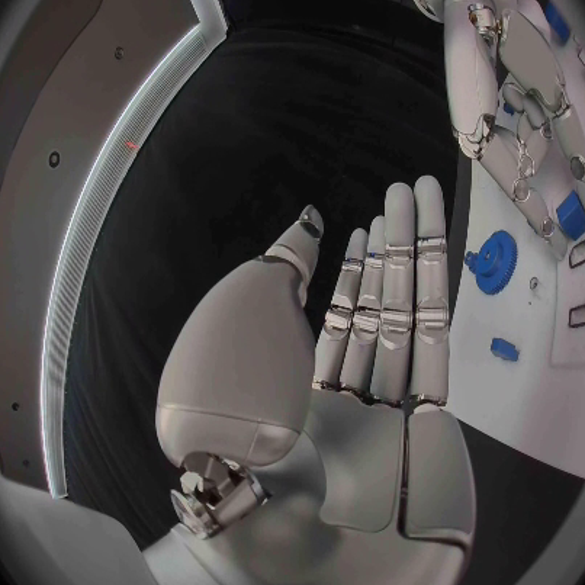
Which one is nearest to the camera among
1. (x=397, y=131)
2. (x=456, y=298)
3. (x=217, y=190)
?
(x=456, y=298)

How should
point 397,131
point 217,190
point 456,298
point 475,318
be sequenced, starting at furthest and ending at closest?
point 217,190 > point 397,131 > point 456,298 > point 475,318

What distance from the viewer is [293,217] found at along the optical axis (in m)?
0.61

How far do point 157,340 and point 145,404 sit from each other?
0.744 ft

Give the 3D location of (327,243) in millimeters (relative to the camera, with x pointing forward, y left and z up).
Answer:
(584, -104, 118)

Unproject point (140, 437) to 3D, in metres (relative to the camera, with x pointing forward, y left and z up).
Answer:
(0.614, 0.639, -0.498)

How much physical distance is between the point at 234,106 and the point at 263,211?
0.51 m

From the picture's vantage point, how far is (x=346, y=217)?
1.875 ft

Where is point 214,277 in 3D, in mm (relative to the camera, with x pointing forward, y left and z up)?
(643, 265, 37)

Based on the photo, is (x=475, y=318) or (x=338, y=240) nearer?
(x=475, y=318)

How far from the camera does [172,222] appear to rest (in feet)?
2.36

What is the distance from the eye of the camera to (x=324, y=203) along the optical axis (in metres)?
0.59

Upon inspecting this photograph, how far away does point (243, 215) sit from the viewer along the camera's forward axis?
0.65 m

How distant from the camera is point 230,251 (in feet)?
2.11

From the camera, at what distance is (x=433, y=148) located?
1.655 ft

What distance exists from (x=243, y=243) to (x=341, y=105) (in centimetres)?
55.9

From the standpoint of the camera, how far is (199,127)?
772mm

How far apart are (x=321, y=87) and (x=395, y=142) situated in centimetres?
36.8

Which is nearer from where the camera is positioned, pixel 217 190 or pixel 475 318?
pixel 475 318

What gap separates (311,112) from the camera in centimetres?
63.2

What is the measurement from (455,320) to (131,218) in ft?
4.06

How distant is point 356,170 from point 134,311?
97.5cm

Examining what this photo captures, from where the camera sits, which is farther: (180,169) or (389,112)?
(180,169)
